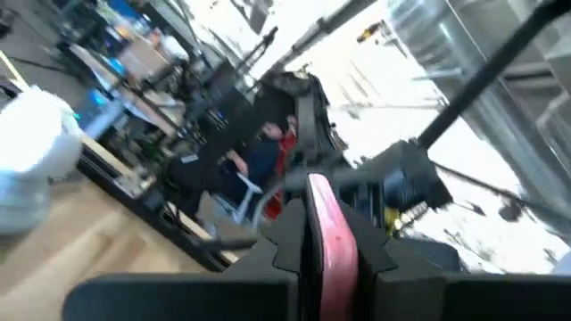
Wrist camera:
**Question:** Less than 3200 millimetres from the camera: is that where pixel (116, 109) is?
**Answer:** Yep

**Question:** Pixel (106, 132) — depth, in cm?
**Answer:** I'd estimate 210.1 centimetres.

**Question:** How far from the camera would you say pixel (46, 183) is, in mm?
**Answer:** Depth: 169 millimetres.

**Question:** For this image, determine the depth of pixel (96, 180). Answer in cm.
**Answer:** Close to 57.7 centimetres.

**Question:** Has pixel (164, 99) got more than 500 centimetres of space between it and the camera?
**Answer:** Nope

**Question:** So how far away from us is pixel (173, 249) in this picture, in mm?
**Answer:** About 608 millimetres.

